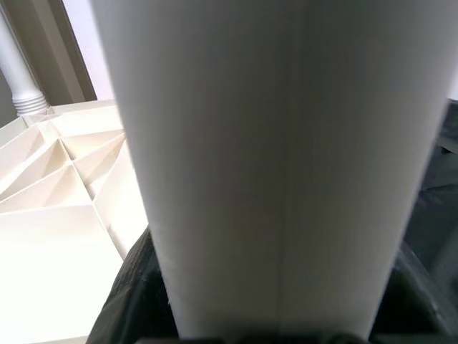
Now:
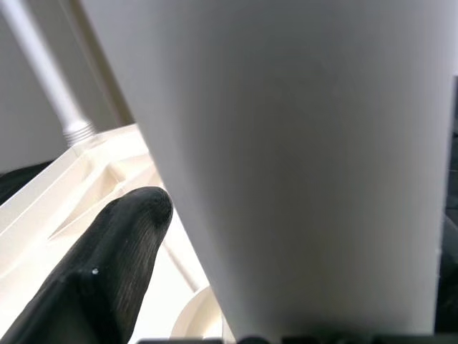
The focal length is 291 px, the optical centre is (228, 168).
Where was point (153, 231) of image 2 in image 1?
on the gripper
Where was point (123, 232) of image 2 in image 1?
on the gripper
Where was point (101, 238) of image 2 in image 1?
on the gripper
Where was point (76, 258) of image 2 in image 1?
on the gripper
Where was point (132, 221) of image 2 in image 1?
on the gripper
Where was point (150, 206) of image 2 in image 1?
on the gripper
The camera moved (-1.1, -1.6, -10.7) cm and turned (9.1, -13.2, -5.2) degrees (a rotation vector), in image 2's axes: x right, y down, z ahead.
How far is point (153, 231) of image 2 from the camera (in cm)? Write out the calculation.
Match in image 1: it moves with the camera, so can't triangulate
Estimated depth ≈ 8.0 cm
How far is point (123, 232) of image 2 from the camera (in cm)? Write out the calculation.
Match in image 1: it moves with the camera, so can't triangulate
Estimated depth ≈ 7.0 cm
